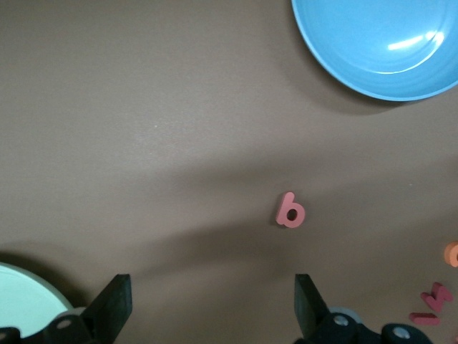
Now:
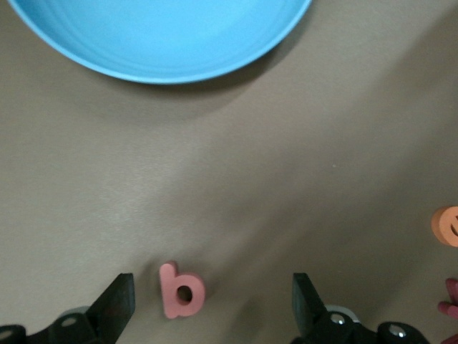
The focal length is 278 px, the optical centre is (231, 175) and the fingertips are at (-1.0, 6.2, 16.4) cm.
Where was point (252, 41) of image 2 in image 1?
[396, 85]
